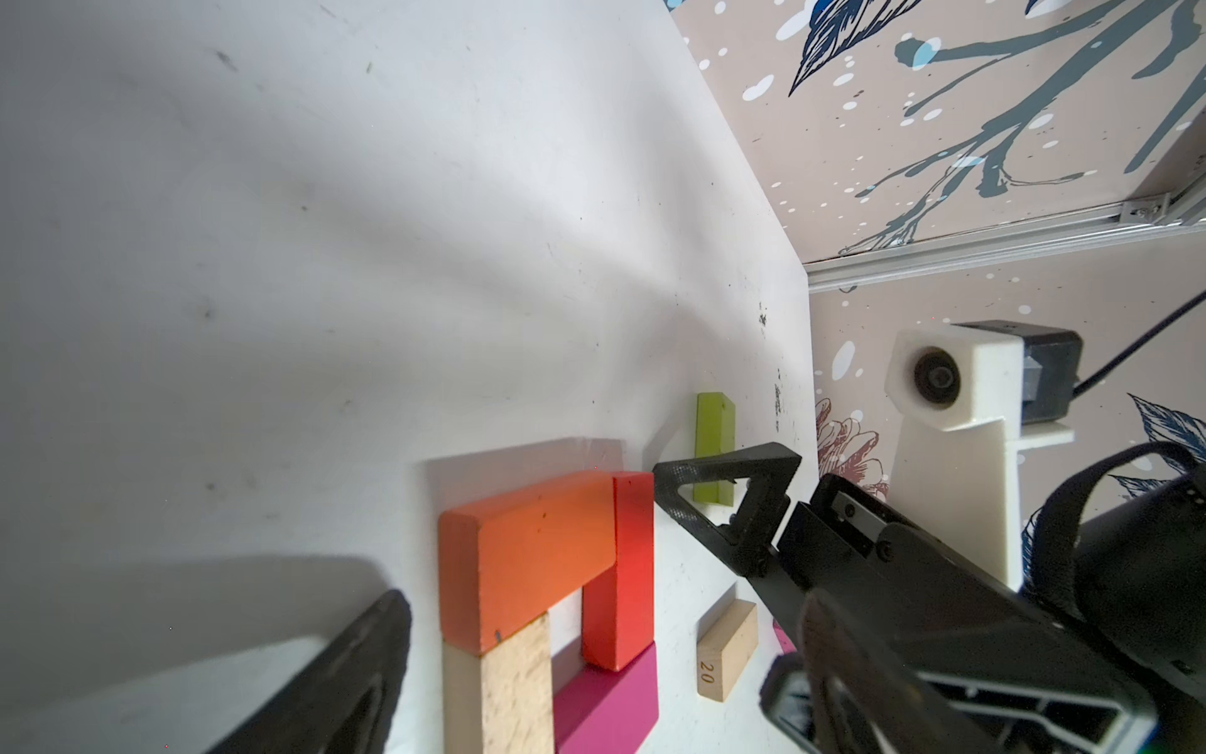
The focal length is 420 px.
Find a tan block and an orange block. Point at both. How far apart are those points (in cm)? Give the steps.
Tan block: pixel (500, 684), depth ≈ 10.2 cm
Orange block: pixel (525, 543), depth ≈ 11.1 cm
Offset in the image plane ≈ 2.9 cm
Depth offset = 11.1 - 10.2 = 0.9 cm
Total distance = sqrt(offset in the image plane^2 + depth offset^2) = sqrt(2.9^2 + 0.9^2) = 3.0 cm
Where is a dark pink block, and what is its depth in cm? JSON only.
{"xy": [605, 710], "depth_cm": 13.6}
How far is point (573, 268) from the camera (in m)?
0.163
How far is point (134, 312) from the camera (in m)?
0.066
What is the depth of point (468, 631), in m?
0.100
